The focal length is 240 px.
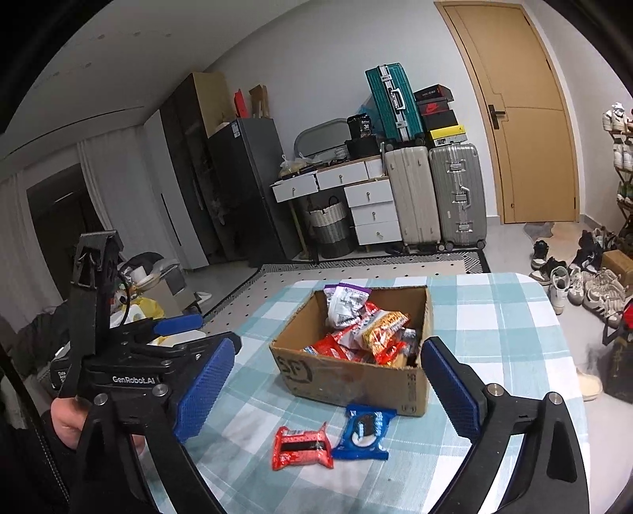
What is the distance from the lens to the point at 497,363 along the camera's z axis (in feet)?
0.99

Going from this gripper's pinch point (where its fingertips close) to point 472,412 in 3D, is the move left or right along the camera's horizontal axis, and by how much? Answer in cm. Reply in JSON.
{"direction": "right", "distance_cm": 4.8}

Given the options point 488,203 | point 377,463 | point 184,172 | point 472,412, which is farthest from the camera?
point 184,172

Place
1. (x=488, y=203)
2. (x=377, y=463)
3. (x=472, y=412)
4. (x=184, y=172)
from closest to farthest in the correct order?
(x=472, y=412), (x=377, y=463), (x=488, y=203), (x=184, y=172)

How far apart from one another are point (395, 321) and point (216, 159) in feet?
8.92

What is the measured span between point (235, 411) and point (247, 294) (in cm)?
184.4

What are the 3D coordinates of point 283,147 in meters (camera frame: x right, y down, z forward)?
(-0.496, -1.422, 2.454)

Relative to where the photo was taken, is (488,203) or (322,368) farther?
(488,203)

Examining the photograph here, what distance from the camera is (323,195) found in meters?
2.28

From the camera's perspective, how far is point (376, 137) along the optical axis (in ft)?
5.60

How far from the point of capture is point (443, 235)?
71.45 inches

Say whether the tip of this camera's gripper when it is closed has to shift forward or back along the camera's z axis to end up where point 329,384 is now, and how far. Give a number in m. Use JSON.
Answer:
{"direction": "forward", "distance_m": 0.183}

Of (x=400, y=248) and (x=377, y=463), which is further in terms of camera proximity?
(x=400, y=248)

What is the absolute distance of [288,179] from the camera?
6.943ft

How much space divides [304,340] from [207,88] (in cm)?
330.4

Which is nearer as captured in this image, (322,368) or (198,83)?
(322,368)

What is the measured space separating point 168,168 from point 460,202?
3.60 m

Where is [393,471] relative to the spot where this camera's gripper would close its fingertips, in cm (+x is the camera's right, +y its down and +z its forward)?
(8.0, 20.6, 8.8)

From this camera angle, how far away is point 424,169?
1.59m

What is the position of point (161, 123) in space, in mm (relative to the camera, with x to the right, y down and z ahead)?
(-2389, -2155, 2391)

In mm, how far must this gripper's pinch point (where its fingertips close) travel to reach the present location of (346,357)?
254

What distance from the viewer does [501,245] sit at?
1671mm

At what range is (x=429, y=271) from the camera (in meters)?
1.67

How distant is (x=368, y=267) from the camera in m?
1.99

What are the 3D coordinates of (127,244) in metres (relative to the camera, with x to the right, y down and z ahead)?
(-2.931, -0.422, 2.680)

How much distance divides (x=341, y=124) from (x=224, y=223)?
5.945 feet

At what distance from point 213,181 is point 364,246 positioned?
1962 mm
